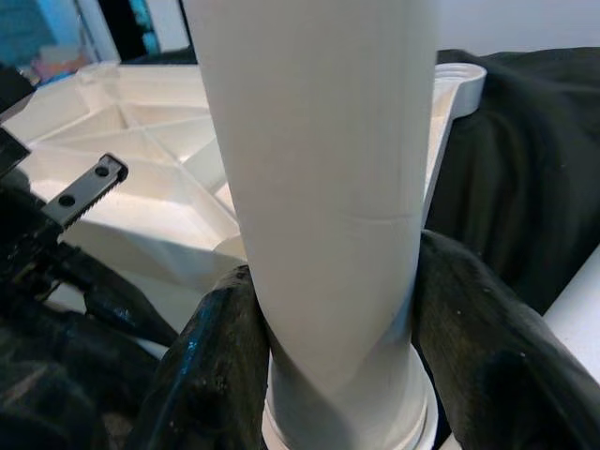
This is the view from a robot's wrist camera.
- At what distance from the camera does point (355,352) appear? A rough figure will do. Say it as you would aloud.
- Eight centimetres
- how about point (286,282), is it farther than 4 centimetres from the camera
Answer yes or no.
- Yes
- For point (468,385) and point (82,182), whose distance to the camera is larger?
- Point (82,182)
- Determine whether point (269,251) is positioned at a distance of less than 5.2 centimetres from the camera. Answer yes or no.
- No
